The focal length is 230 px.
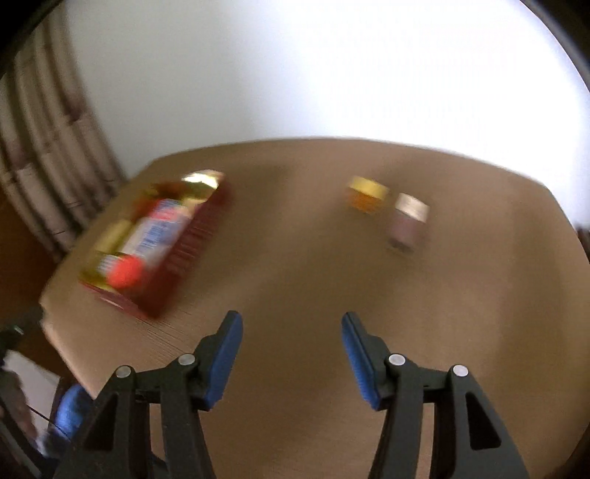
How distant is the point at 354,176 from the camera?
1.151ft

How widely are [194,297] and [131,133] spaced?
67.9 cm

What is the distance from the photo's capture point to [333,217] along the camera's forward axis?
11.45 inches

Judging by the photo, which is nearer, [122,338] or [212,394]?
[212,394]

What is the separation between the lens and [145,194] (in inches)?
13.85

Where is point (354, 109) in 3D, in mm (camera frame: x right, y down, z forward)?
(131, -303, 402)

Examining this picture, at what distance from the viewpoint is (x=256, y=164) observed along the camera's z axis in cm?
42.5

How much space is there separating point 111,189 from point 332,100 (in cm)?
90.8

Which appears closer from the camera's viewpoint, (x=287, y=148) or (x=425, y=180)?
(x=425, y=180)

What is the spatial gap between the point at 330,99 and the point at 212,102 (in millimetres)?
287

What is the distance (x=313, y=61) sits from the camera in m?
0.342

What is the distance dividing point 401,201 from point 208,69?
51.1 centimetres

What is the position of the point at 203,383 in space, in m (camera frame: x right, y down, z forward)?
(-0.031, 0.046, 0.065)

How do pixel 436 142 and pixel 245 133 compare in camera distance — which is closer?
pixel 436 142

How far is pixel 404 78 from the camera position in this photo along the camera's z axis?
1.009 feet

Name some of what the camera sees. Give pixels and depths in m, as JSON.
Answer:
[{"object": "brown table", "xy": [295, 279], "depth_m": 0.237}, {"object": "pale cap", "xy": [412, 207], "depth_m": 0.257}, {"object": "gold lid", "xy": [368, 186], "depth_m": 0.280}]

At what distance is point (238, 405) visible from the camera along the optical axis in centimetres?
15.7

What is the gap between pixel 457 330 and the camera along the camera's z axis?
0.550 feet
